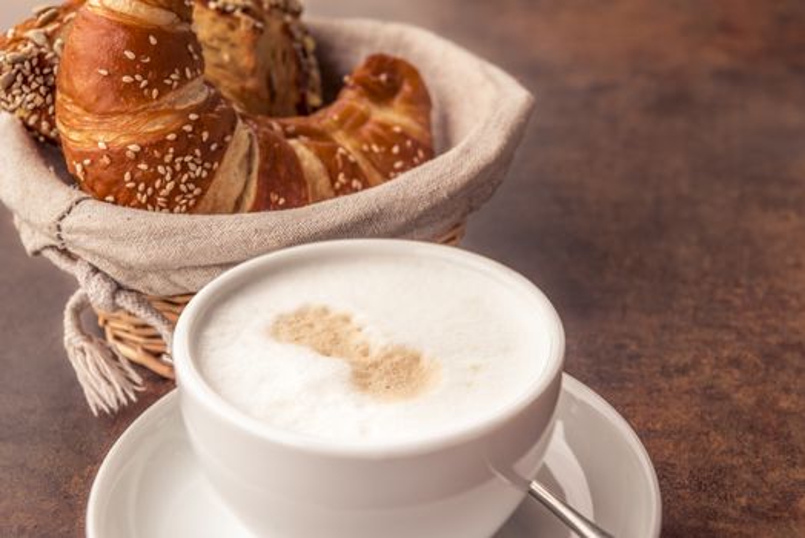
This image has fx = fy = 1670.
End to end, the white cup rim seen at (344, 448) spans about 101 millimeters.
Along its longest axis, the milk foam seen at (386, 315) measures 96 millimeters.
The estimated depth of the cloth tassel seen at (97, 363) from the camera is 568 millimeters.
